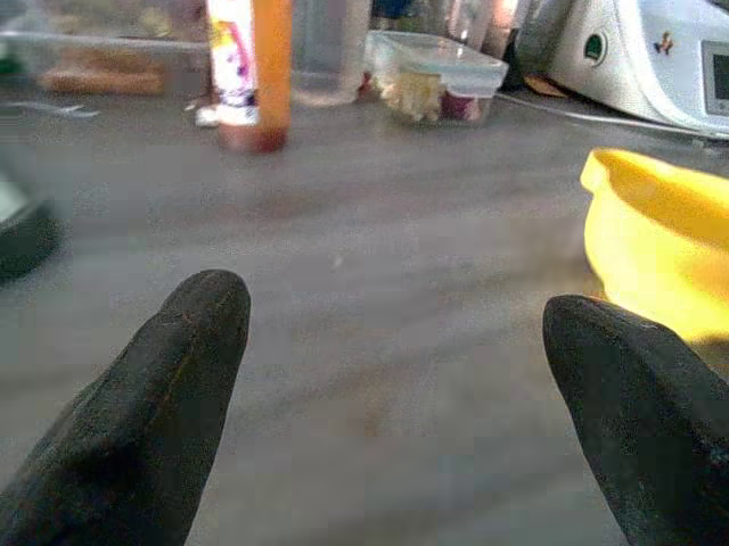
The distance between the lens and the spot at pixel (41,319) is 17.1 cm.
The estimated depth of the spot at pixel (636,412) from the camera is 6.9 cm.
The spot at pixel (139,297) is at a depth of 18.7 cm.
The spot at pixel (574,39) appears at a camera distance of 60.6 cm.
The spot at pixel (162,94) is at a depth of 39.5 cm.
